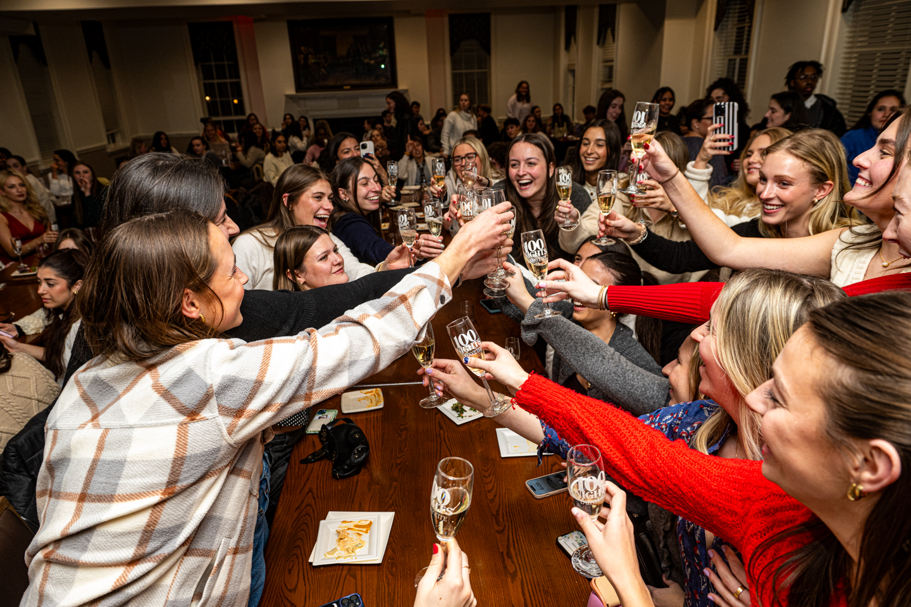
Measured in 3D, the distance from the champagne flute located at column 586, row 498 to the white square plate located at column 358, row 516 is 480 millimeters.
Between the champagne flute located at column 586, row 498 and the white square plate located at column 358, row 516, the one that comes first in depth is the champagne flute.
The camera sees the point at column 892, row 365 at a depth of 659 millimeters.
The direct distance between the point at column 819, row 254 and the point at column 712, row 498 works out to 760 millimeters.
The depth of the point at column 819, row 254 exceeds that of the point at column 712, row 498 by 491 millimeters.
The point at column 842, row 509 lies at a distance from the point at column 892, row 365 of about 184 millimeters.
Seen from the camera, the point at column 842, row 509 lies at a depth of 731 millimeters.
